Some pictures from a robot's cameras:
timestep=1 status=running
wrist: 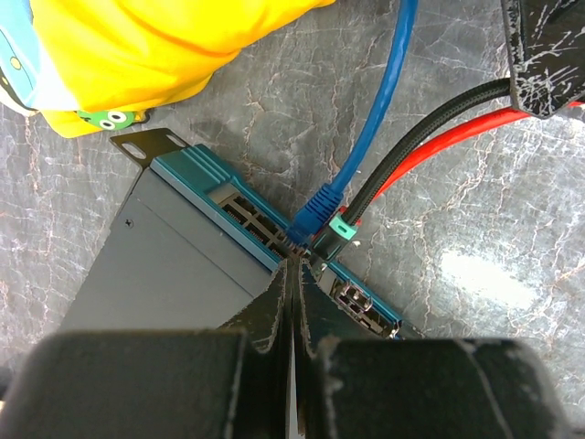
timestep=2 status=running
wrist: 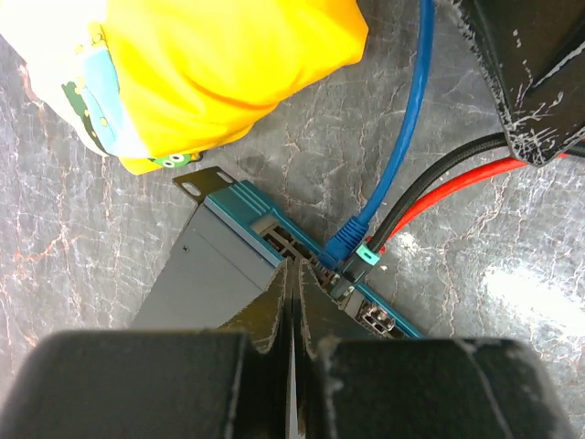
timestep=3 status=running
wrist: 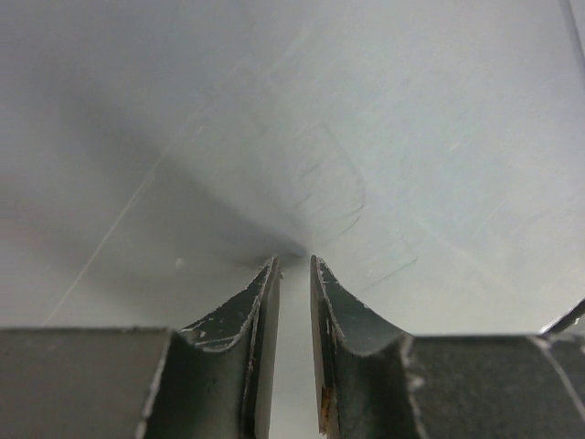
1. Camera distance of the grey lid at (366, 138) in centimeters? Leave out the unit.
14.5
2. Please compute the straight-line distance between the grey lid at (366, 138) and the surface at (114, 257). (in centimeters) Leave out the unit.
11.2
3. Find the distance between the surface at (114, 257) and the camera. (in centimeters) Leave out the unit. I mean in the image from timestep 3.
14.3
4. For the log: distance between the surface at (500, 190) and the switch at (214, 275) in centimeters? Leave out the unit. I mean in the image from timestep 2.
15.5
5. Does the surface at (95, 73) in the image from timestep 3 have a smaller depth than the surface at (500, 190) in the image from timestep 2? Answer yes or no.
Yes.
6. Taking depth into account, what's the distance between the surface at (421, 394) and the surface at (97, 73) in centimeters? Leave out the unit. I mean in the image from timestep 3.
13.2
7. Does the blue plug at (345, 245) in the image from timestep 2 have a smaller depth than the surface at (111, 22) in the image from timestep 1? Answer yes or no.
No.
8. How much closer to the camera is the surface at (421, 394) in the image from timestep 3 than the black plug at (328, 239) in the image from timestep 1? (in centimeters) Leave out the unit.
12.4
